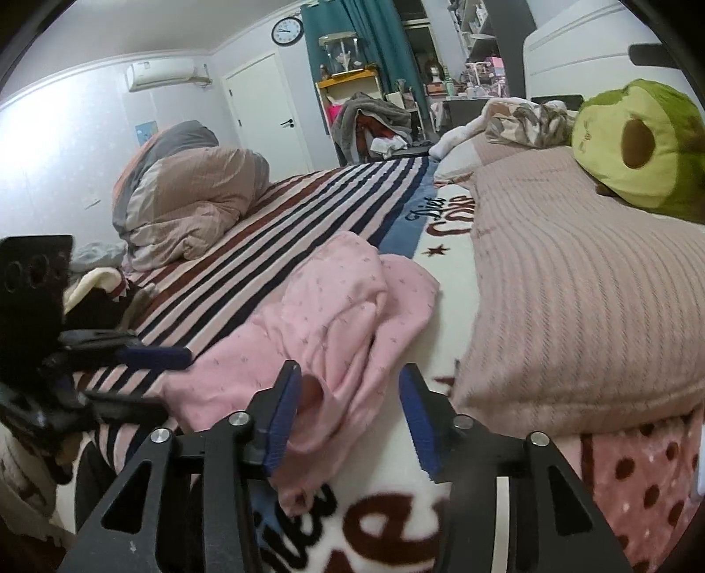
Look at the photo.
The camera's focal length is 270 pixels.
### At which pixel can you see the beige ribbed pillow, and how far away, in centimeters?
(573, 308), 12.5 centimetres

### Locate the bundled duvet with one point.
(190, 206)

